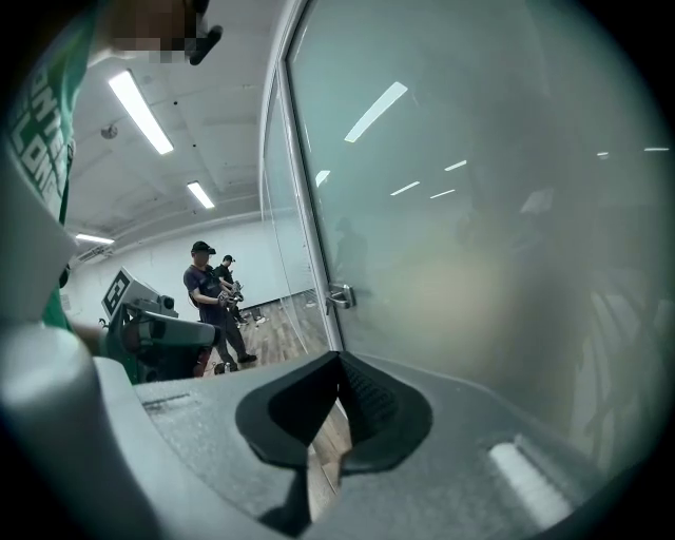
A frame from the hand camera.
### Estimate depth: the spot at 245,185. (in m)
3.904 m or so.

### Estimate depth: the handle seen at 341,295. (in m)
0.510 m or so.

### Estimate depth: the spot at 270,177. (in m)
1.297 m or so.

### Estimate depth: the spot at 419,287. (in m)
0.247 m or so.

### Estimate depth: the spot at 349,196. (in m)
0.366 m or so.

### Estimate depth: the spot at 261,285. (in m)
4.396 m or so.

